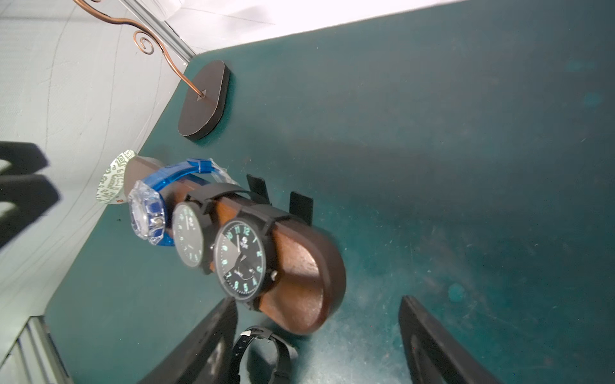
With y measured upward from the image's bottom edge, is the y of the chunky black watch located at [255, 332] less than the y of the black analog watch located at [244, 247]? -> Yes.
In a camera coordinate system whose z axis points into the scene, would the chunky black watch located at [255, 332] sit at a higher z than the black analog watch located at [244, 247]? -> Yes.
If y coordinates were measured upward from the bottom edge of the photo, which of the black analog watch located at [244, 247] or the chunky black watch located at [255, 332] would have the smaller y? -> The chunky black watch.
